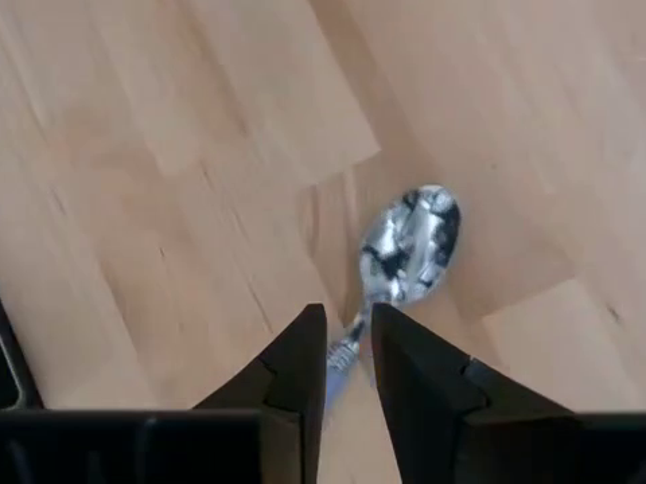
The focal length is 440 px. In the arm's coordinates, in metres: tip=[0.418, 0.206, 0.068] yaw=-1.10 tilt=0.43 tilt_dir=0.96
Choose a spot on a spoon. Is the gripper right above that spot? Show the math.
Spoon: pixel (411, 241)
Going straight down, the gripper lands at: (374, 295)
Offset right in the picture ~ 0.014 m
Offset up in the picture ~ 0.021 m
Picture right, in the arm's axes = (cos(yaw), sin(yaw)) = (cos(-1.10), sin(-1.10)) = (0.454, -0.891)
Picture up, in the arm's axes = (-sin(yaw), cos(yaw)) = (0.891, 0.454)
Move = offset right * picture right + offset up * picture up = 0.014 * (0.454, -0.891) + 0.021 * (0.891, 0.454) = (0.025, -0.003) m
Target = tip + move = (0.418, 0.206) + (0.025, -0.003) = (0.443, 0.203) m
Distance to move = sqrt(0.025**2 + (-0.003)**2) = 0.025 m
Lined up (within 0.02 m)? 0.025 >= 0.02, so no
